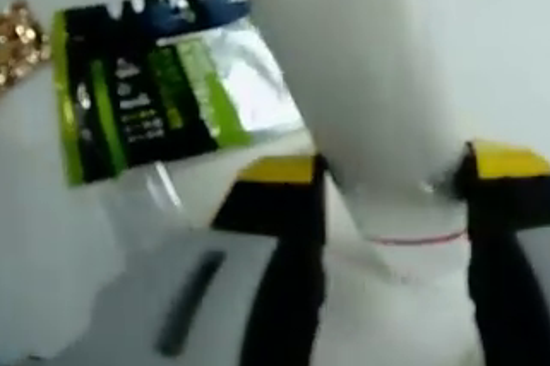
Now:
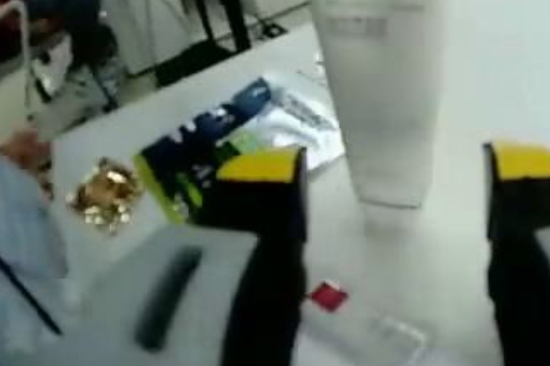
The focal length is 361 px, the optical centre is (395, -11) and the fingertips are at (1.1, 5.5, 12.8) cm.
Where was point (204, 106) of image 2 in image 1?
out of view
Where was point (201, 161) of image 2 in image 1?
[130, 56]
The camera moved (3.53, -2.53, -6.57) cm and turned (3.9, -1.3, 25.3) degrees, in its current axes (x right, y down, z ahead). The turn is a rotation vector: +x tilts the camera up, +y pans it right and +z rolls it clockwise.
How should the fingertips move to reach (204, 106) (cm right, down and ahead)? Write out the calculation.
Match in image 1: out of view, so can't triangulate
Depth by eye ≈ 28.4 cm
Right of the camera ≈ -17.4 cm
Down from the camera ≈ 10.8 cm
Offset = (right, down, depth) - fingertips = (-17.4, 10.8, 28.4) - (1.1, 5.5, 12.8) = (-18.5, 5.3, 15.6) cm
Would closing now pinch that exact spot? no
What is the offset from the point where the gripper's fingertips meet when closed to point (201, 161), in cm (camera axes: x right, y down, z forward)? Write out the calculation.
Match in image 1: (130, 56)
Lens distortion: too large to triangulate
Depth by eye ≈ 22.2 cm
Right of the camera ≈ -14.7 cm
Down from the camera ≈ 13.1 cm
Offset = (right, down, depth) - fingertips = (-14.7, 13.1, 22.2) - (1.1, 5.5, 12.8) = (-15.8, 7.6, 9.4) cm
Would closing now pinch that exact spot? no
